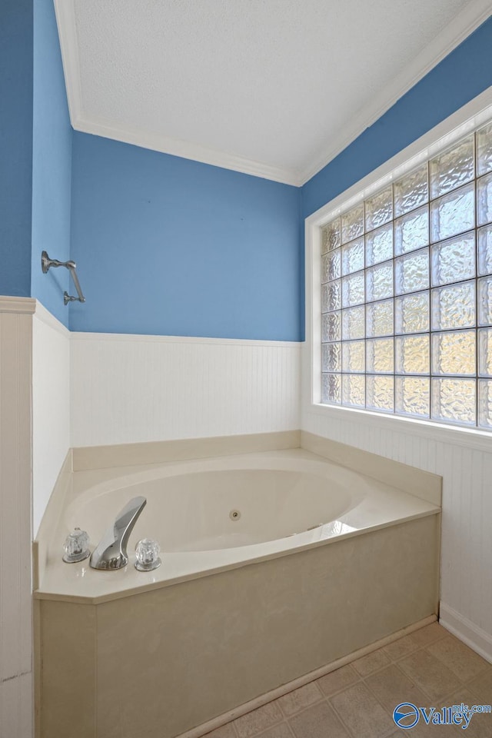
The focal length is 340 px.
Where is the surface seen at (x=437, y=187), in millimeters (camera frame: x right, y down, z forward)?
(854, -809, 1523)

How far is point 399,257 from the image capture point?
1.71 metres

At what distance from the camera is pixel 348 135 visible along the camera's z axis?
1.92m

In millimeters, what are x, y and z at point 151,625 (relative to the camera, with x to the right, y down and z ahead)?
(-268, 724, 966)

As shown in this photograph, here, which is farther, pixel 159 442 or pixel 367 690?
pixel 159 442

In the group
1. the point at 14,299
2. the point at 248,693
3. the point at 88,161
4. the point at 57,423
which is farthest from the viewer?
the point at 88,161

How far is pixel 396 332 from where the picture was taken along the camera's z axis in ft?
5.67

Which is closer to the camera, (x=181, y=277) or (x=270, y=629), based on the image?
(x=270, y=629)

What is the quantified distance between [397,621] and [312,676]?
42 centimetres

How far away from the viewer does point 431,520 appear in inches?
56.6

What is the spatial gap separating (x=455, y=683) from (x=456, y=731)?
0.16 m

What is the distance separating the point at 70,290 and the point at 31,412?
111cm

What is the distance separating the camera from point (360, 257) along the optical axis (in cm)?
199

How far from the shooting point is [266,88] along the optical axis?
1653 mm

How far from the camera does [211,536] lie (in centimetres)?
195

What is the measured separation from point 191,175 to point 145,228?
18.6 inches

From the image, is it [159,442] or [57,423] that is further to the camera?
[159,442]

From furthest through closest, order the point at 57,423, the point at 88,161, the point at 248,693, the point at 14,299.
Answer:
the point at 88,161
the point at 57,423
the point at 248,693
the point at 14,299

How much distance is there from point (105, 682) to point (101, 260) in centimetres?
180

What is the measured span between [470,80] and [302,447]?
6.70 feet

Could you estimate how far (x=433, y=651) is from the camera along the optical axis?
129 centimetres

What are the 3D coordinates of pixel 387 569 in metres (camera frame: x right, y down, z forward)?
(0.55, 0.78, 1.33)

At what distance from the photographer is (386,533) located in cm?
133
